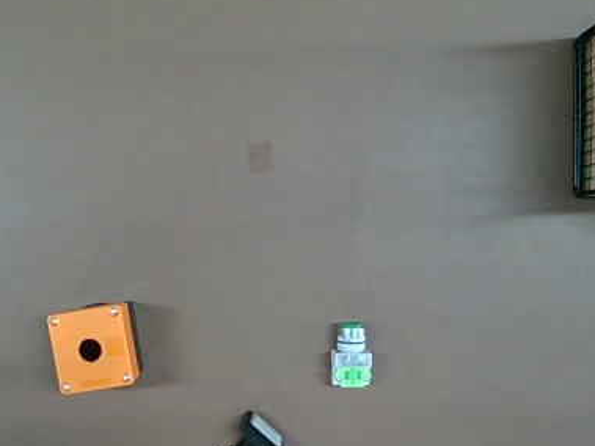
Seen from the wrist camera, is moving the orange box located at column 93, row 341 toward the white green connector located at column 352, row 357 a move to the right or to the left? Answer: right
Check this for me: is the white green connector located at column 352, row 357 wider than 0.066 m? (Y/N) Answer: N
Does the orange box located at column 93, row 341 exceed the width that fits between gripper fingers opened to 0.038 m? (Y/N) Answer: Y
